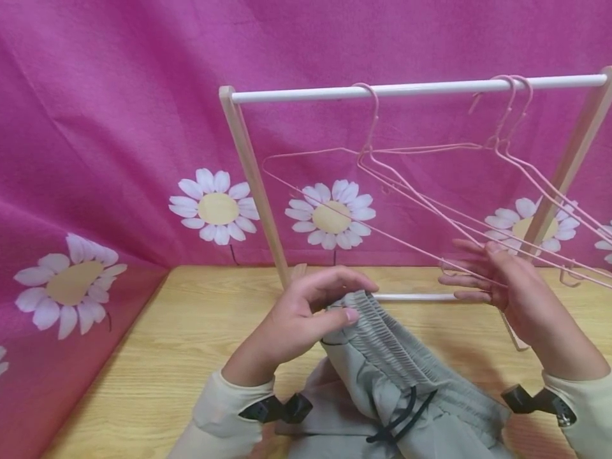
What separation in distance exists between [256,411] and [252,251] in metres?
0.43

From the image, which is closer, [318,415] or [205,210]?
[318,415]

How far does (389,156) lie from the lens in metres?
0.56

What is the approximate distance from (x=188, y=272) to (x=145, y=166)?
0.31 metres

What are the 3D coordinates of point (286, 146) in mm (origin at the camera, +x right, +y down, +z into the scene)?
(-33, -157, 547)

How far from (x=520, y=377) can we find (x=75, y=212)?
726 millimetres

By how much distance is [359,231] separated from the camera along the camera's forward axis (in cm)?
67.2

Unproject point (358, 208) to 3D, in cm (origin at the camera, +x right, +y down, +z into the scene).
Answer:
(10.7, -4.8, 64.1)

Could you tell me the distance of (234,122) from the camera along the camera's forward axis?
0.40 m

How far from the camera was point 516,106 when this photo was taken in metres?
0.34

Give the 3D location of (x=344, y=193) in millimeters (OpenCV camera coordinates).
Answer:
(77, -78, 628)

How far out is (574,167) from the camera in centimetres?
38.3

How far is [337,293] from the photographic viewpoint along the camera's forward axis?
0.37 m

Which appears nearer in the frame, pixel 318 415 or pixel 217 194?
pixel 318 415

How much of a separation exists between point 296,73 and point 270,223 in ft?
0.84

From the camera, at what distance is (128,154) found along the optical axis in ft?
1.81

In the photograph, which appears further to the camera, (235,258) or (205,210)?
(235,258)

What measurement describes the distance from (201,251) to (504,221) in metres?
0.64

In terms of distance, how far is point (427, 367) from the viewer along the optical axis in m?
0.42

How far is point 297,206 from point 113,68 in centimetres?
36.5

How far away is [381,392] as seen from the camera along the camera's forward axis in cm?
37.7
